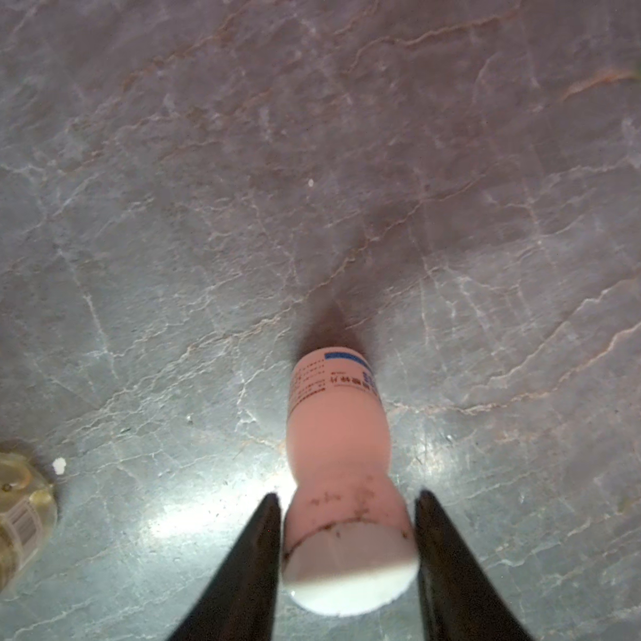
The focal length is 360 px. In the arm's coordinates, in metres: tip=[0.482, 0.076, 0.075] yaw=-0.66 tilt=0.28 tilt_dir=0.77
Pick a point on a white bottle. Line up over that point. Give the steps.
White bottle: at (336, 433)
Where the gripper would land: (339, 517)
Offset right in the image ≈ -0.001 m
Offset up in the image ≈ 0.017 m
Image right, in the arm's axes = (cos(yaw), sin(yaw)) = (cos(-0.66), sin(-0.66)) = (0.790, -0.613)
Image up, in the arm's axes = (-sin(yaw), cos(yaw)) = (0.613, 0.790)
Move = offset right × image right + offset up × image up = -0.001 × (0.790, -0.613) + 0.017 × (0.613, 0.790) = (0.010, 0.014) m
Goal = tip + move = (0.482, 0.076) + (0.010, 0.014) = (0.492, 0.090) m
Distance to move = √(0.010² + 0.014²) = 0.017 m
Already lined up (within 0.02 m)? 0.017 < 0.02, so yes
